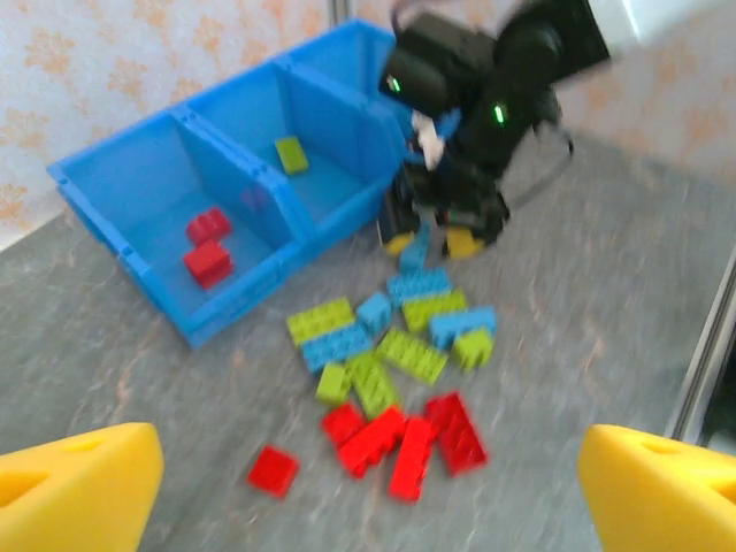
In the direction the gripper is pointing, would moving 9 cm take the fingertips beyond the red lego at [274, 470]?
No.
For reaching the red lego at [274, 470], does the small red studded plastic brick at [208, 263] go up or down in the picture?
Down.
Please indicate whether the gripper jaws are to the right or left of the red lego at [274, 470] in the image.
Right.
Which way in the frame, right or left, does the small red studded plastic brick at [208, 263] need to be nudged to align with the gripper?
Right.
